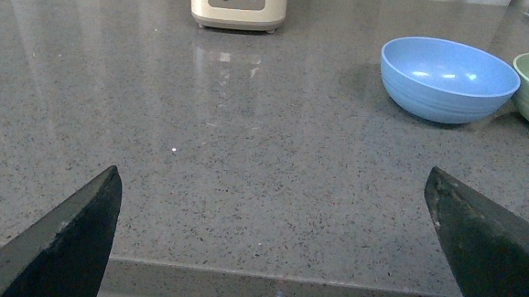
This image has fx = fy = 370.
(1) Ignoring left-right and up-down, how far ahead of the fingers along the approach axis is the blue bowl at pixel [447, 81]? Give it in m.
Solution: Roughly 0.305 metres.
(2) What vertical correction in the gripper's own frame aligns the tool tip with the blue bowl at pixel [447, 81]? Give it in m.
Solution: Down 0.122 metres.
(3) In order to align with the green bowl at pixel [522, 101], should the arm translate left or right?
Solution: Right.
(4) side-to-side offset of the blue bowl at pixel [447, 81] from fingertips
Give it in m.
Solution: Right 0.241 metres.
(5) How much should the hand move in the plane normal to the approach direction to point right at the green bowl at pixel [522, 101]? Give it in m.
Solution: Right 0.289 metres and down 0.117 metres.
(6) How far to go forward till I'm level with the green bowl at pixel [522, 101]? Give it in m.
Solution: Roughly 0.249 metres.
